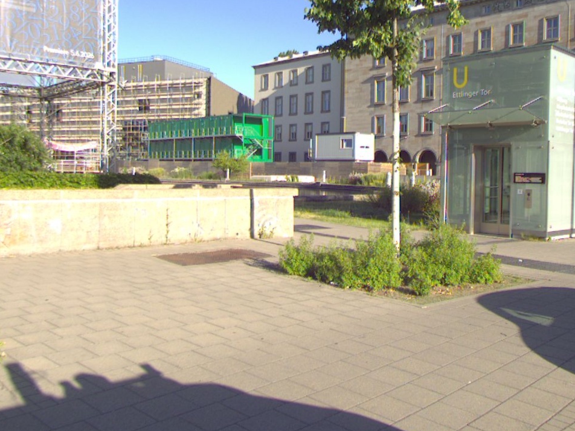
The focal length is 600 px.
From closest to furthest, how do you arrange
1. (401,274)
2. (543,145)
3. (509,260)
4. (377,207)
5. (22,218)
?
(401,274) → (22,218) → (509,260) → (543,145) → (377,207)

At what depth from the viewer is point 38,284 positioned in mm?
6710

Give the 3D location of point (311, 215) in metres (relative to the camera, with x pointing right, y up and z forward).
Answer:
(0.70, 0.02, 17.63)

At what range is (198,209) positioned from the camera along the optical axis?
421 inches

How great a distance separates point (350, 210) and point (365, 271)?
11140 mm

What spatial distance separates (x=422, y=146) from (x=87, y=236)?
63.3 meters

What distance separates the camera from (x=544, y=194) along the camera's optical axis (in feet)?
43.7

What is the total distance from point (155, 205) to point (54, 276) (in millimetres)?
3122

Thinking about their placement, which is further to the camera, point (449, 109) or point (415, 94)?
point (415, 94)

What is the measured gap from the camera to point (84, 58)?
15.8 metres

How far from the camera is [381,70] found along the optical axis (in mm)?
73244

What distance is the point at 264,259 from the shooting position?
9003 mm

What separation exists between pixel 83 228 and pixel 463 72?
32.5 feet

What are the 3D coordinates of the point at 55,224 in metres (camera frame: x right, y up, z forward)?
(-3.48, -0.13, 9.03)

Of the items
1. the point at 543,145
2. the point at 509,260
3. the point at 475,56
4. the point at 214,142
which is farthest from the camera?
the point at 214,142

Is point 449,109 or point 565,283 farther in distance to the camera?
point 449,109

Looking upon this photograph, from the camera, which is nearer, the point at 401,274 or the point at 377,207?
the point at 401,274

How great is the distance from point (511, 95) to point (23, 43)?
39.0 feet

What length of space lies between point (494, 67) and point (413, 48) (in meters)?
6.94

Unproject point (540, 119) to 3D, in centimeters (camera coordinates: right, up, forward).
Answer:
(563, 206, 1323)

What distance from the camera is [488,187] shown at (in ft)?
50.3

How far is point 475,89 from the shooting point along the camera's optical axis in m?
14.4

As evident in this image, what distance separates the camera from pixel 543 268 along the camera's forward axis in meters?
9.06
